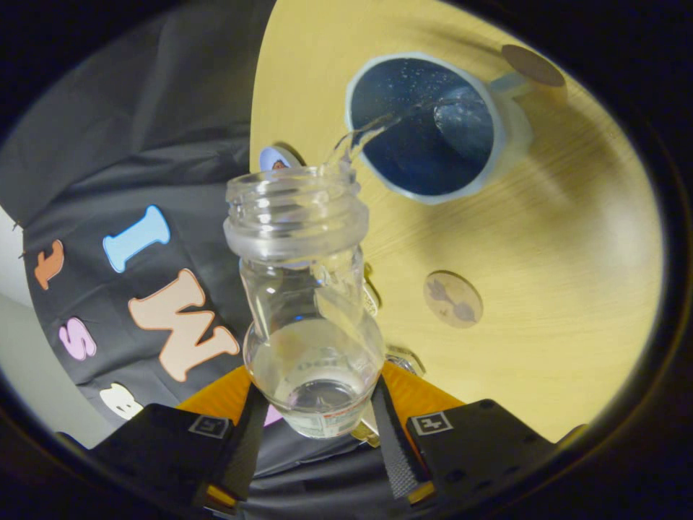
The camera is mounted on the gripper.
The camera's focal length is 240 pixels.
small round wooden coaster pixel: 452,298
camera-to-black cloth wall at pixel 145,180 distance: 59.9 cm.
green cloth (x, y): No green cloth in this image.
